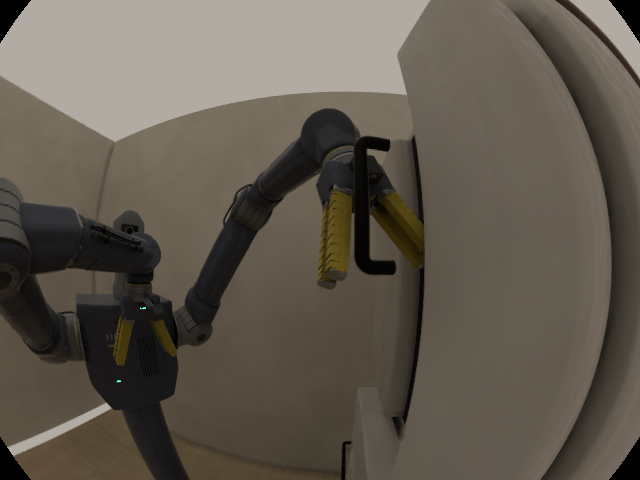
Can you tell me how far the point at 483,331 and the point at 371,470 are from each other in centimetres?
59.5

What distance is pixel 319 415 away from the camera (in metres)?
1.031

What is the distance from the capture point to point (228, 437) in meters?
1.055

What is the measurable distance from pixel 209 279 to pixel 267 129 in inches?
39.52

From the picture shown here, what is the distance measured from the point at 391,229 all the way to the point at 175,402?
6.087ft

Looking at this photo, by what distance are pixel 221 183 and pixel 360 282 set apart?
0.955m

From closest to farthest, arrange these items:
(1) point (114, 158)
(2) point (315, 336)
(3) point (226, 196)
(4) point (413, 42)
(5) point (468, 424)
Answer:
(5) point (468, 424) → (4) point (413, 42) → (2) point (315, 336) → (3) point (226, 196) → (1) point (114, 158)

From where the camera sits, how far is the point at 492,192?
146 millimetres

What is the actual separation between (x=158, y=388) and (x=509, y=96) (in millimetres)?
880

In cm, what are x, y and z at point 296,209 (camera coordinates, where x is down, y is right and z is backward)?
(-15.7, -12.1, -115.6)

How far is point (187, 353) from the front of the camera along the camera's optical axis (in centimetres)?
113.8

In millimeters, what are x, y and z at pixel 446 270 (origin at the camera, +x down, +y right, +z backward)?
(31, 130, -207)

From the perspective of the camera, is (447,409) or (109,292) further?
(109,292)

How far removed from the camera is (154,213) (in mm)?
1252

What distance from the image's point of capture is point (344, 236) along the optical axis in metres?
0.230

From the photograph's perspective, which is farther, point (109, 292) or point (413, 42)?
point (109, 292)

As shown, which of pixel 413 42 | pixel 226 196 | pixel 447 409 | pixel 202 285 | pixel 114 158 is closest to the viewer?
pixel 447 409

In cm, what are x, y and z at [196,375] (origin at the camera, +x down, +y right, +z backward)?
(86.8, -79.1, -111.9)

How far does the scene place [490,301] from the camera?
144mm

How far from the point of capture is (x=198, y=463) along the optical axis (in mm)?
861

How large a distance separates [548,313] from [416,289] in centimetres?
46.9

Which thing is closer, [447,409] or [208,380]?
[447,409]

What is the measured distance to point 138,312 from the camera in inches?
13.63
